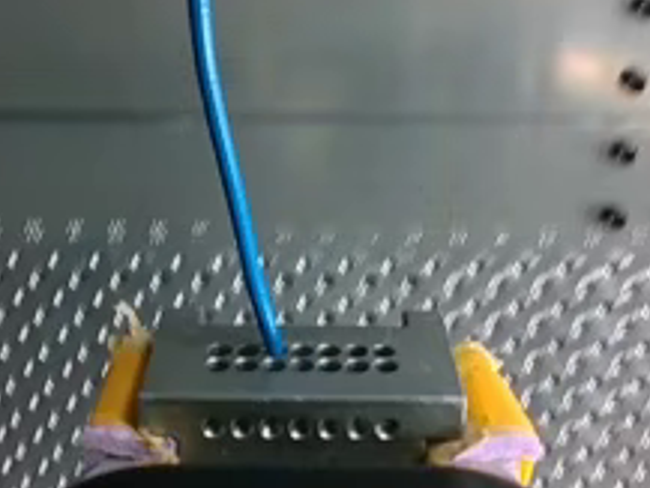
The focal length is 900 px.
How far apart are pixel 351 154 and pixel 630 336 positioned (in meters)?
0.159

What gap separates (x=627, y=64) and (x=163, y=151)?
202mm

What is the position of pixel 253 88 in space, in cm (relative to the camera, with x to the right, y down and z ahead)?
(-3.1, -6.8, 38.9)

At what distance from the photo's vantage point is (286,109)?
392 millimetres

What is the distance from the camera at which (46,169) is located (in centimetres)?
40.9

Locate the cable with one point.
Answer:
(214, 106)

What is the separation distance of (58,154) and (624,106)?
249mm

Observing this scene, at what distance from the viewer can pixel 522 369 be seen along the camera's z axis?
17.37 inches

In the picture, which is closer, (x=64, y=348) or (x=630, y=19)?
(x=630, y=19)

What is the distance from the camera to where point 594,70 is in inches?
14.94

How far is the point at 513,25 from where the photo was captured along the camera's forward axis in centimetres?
37.3

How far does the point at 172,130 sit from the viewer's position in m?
0.399

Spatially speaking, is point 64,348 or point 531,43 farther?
point 64,348

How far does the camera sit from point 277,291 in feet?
1.414

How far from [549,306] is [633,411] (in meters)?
0.073

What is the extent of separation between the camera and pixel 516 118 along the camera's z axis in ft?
1.279

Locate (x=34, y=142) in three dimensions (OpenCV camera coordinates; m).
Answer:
(-0.132, -0.046, 0.404)

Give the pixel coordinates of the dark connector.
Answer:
(298,396)

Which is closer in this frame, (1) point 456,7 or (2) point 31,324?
(1) point 456,7
